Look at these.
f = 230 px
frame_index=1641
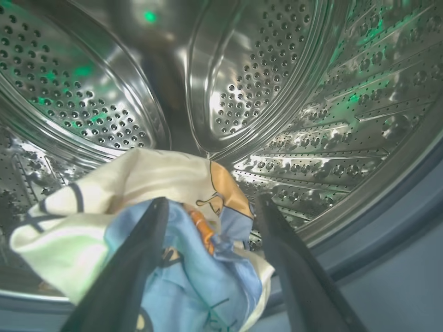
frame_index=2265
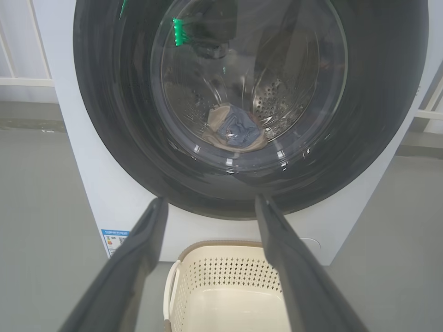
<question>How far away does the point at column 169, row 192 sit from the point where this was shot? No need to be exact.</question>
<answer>The estimated depth of the point at column 169, row 192 from the camera is 0.42 m.</answer>
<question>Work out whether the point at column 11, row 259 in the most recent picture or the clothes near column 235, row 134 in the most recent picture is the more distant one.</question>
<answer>Of the pair the point at column 11, row 259 in the most recent picture and the clothes near column 235, row 134 in the most recent picture, the one farther out is the point at column 11, row 259 in the most recent picture.</answer>
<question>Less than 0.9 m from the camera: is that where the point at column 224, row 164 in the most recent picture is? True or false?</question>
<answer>true</answer>
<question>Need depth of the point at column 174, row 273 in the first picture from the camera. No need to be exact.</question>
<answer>Seen from the camera, the point at column 174, row 273 in the first picture lies at a depth of 0.10 m.</answer>
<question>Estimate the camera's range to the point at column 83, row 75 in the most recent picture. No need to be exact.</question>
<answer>Relative to the camera, the point at column 83, row 75 in the most recent picture sits at a depth of 0.31 m.</answer>
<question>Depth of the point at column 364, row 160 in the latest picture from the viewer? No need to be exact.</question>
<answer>Along the camera's viewing axis, the point at column 364, row 160 in the latest picture is 0.38 m out.</answer>
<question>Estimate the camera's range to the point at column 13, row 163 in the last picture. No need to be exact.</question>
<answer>The camera sees the point at column 13, row 163 in the last picture at a depth of 0.92 m.</answer>
